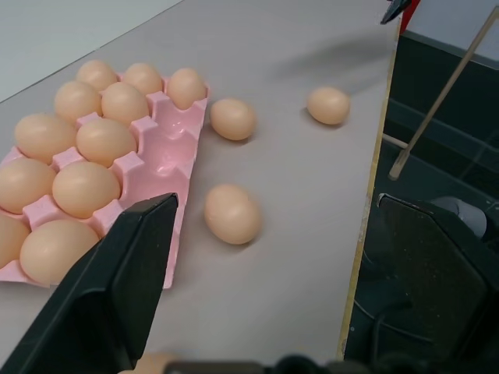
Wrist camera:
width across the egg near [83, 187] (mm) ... 38
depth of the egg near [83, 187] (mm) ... 192
